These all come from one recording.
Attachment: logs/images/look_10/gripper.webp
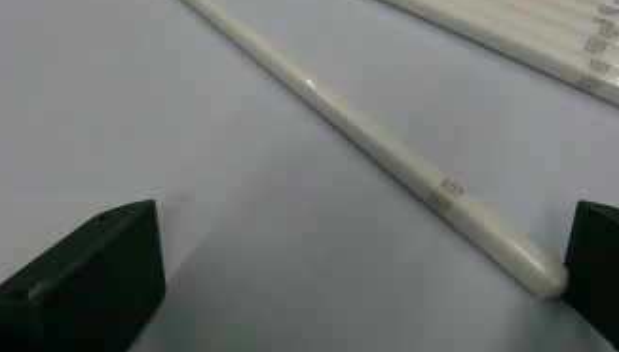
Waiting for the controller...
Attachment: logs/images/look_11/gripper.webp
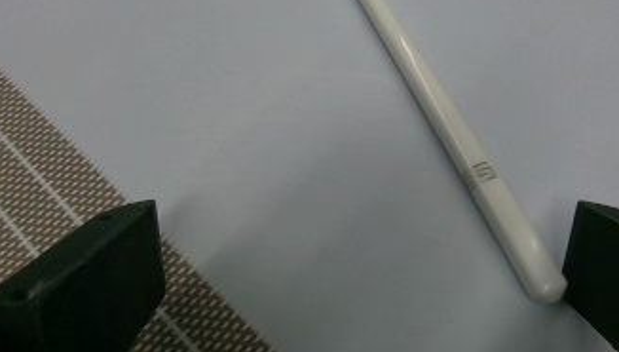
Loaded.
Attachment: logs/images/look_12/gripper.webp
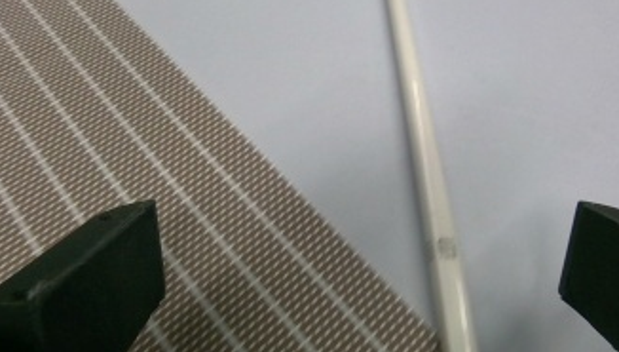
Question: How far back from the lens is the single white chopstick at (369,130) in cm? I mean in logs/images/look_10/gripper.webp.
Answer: I'd estimate 11 centimetres.

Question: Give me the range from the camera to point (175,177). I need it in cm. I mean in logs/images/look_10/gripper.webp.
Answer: About 11 centimetres.

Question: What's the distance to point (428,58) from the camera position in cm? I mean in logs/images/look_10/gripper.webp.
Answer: It's about 13 centimetres away.

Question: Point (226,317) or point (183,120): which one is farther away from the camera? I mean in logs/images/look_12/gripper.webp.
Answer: It would be point (183,120).

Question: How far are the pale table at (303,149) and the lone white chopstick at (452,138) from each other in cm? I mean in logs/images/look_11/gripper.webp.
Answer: Looks like 4 centimetres.

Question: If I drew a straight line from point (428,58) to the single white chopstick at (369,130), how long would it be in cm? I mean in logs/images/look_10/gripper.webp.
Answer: Roughly 3 centimetres in a straight line.

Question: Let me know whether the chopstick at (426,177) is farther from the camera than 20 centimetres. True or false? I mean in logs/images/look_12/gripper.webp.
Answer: false

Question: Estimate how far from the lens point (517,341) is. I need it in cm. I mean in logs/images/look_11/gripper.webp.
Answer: Close to 9 centimetres.

